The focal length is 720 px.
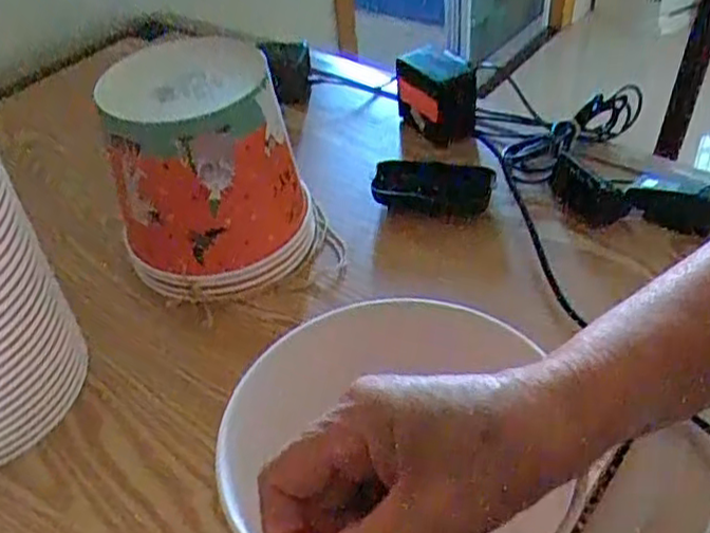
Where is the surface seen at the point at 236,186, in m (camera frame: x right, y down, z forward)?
(-0.089, -0.059, 0.534)

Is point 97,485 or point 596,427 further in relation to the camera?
point 97,485

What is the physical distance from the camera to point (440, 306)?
37.3 centimetres

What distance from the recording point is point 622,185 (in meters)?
0.59

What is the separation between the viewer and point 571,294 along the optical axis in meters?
0.58

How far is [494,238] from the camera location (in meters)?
0.59

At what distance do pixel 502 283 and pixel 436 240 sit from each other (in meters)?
0.07

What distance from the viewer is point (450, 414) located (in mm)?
254

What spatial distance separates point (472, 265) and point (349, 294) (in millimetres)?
102

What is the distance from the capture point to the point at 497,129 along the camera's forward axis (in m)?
0.69

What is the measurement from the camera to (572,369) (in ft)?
0.88

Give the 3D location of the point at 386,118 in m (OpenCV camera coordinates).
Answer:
(0.033, -0.156, 0.761)

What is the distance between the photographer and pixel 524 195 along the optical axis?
2.058ft

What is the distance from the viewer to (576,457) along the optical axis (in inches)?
10.26

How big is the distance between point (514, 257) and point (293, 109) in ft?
0.96

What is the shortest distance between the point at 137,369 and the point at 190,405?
0.194 feet

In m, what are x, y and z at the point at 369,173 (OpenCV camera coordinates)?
(0.013, -0.086, 0.667)

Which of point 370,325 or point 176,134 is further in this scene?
point 176,134

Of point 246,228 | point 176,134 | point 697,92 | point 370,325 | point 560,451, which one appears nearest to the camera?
point 560,451

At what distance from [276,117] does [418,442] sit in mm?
377

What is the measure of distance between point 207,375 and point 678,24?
6.107ft

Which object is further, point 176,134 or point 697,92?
point 697,92

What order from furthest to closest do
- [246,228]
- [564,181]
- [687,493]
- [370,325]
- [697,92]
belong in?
[697,92], [564,181], [246,228], [687,493], [370,325]
